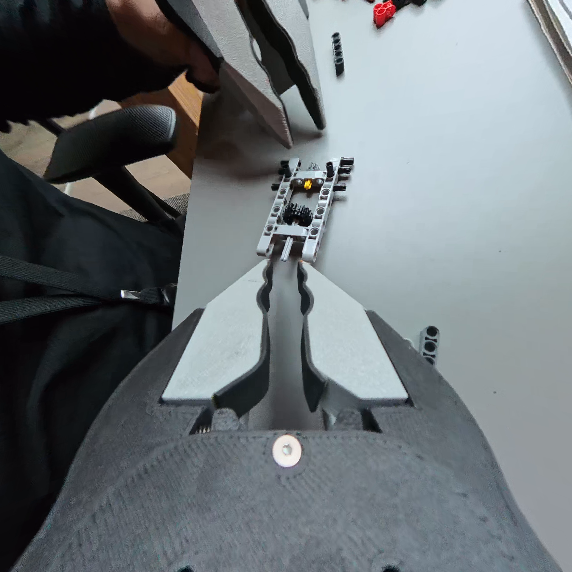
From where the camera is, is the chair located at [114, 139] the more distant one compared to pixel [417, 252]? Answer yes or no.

yes

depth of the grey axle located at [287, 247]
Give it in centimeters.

Approximately 16.3 centimeters.

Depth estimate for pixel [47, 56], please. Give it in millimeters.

It's 199 millimeters away.

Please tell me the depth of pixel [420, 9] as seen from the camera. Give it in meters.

Roughly 0.196 meters from the viewpoint.

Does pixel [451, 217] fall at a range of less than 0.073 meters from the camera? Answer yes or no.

no

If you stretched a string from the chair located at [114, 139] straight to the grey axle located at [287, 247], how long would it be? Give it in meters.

About 0.321 meters apart.

